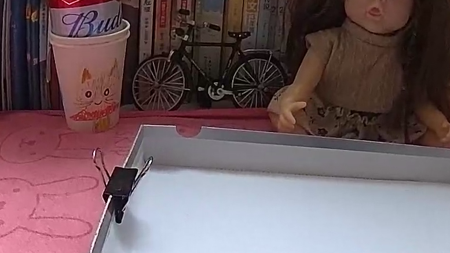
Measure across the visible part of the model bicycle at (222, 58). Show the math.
True size ~ 14.6 cm
Edge pixels: (144, 61), (275, 57)
Apparent size = sqrt((275 - 144)**2 + (61 - 57)**2) = 131 px
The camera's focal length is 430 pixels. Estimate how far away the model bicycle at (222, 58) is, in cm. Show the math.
Distance from the camera = focal length * true size / apparent size = 430 * 14.6 / 131 = 47.9 cm
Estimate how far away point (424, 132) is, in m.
0.410
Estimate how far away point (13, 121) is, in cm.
40.0
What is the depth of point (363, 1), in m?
0.368
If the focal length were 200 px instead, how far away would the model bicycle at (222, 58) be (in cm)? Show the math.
Distance from the camera = focal length * true size / apparent size = 200 * 14.6 / 131 = 22.3 cm
